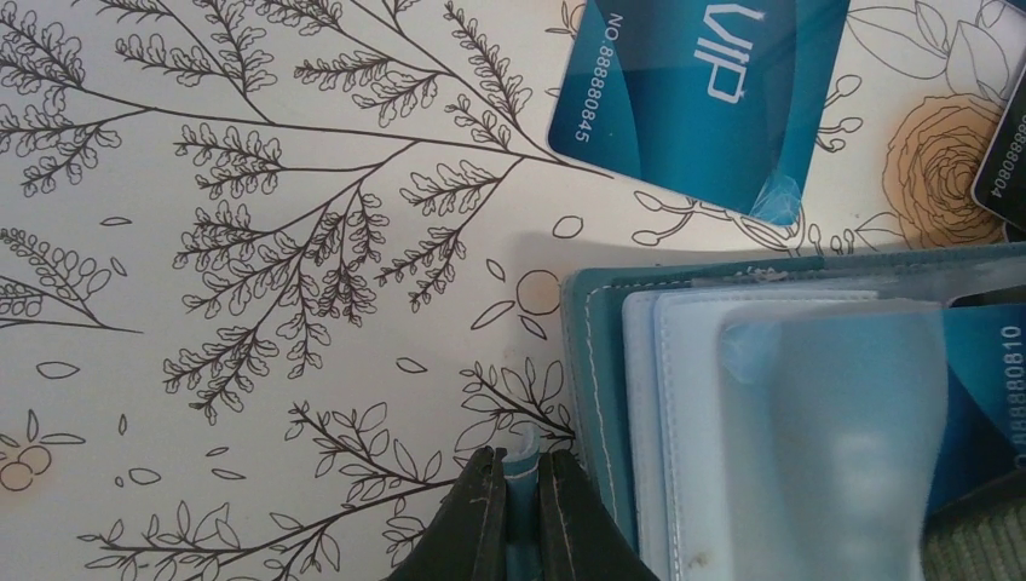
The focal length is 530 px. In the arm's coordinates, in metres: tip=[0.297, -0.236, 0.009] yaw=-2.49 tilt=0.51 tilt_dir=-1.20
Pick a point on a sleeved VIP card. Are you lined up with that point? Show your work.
Sleeved VIP card: at (998, 187)
Where the gripper would land: (522, 472)
Error right in the image ≈ 0.103 m
Error up in the image ≈ 0.055 m
Image right, in the arm's axes = (cos(yaw), sin(yaw)) = (cos(-2.49), sin(-2.49)) = (-0.795, -0.606)
Image up, in the arm's axes = (-sin(yaw), cos(yaw)) = (0.606, -0.795)
Move = error right * image right + error up * image up = 0.103 * (-0.795, -0.606) + 0.055 * (0.606, -0.795) = (-0.049, -0.106) m
New position = tip + move = (0.297, -0.236) + (-0.049, -0.106) = (0.248, -0.342) m
Length of the move = sqrt((-0.049)^2 + (-0.106)^2) = 0.117 m
Lined up (within 0.02 m)? 0.117 >= 0.02, so no
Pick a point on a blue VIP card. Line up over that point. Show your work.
Blue VIP card: at (696, 84)
Where the gripper would land: (522, 472)
Error right in the image ≈ 0.037 m
Error up in the image ≈ 0.075 m
Image right, in the arm's axes = (cos(yaw), sin(yaw)) = (cos(-2.49), sin(-2.49)) = (-0.795, -0.606)
Image up, in the arm's axes = (-sin(yaw), cos(yaw)) = (0.606, -0.795)
Move = error right * image right + error up * image up = 0.037 * (-0.795, -0.606) + 0.075 * (0.606, -0.795) = (0.016, -0.082) m
New position = tip + move = (0.297, -0.236) + (0.016, -0.082) = (0.313, -0.318) m
Length of the move = sqrt(0.016^2 + (-0.082)^2) = 0.084 m
Lined up to begin with (within 0.02 m)? 0.084 >= 0.02, so no
